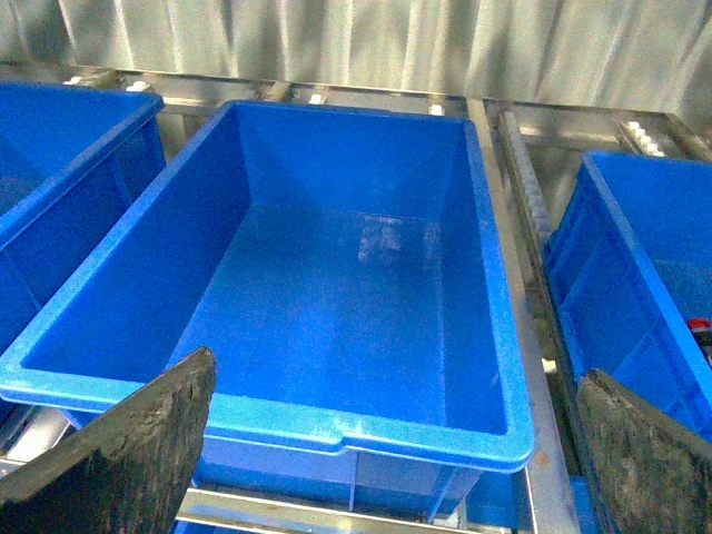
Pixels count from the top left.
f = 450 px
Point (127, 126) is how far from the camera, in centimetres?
58.0cm
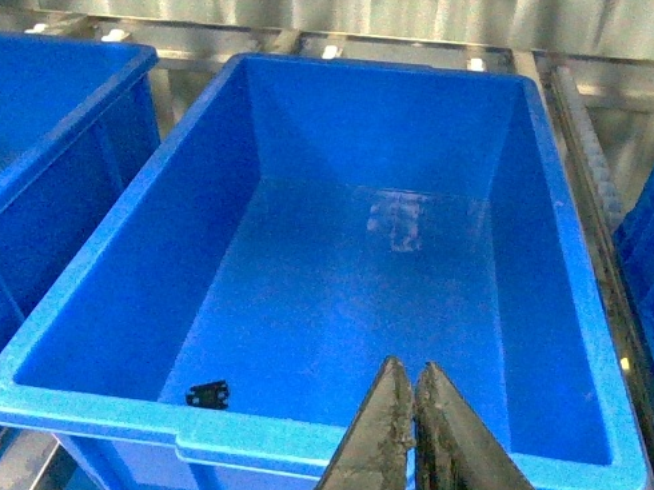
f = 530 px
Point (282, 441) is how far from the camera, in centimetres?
25.7cm
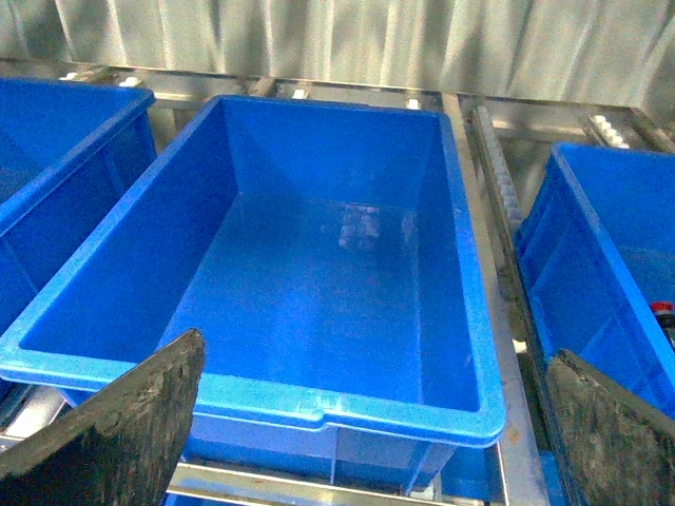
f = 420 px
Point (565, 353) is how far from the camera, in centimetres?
9.4cm
